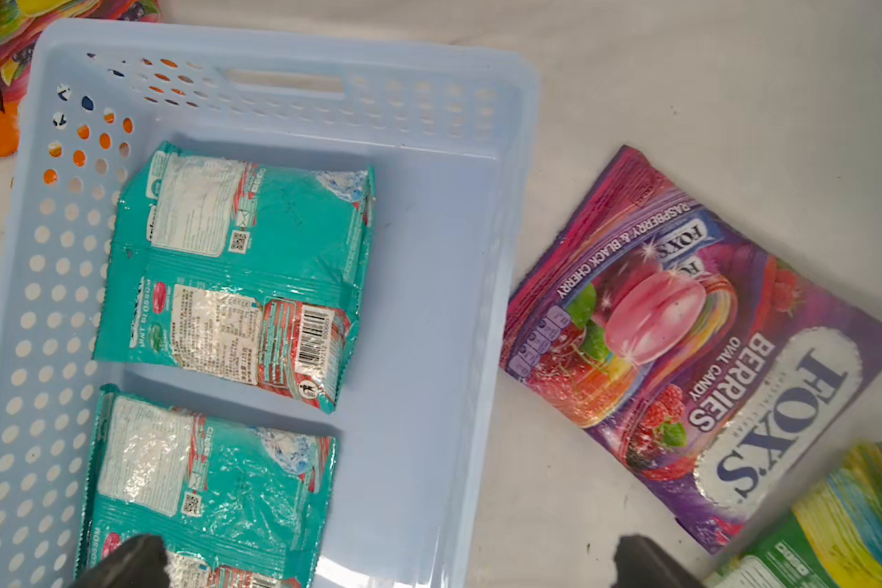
- If the purple candy bag near (685, 353) swapped spots with whatever lies at the centre of the frame, would the centre item head right or left?
= right
- Would you be wrong to say the purple candy bag near (685, 353) is in neither the centre nor the right of the picture?
= yes
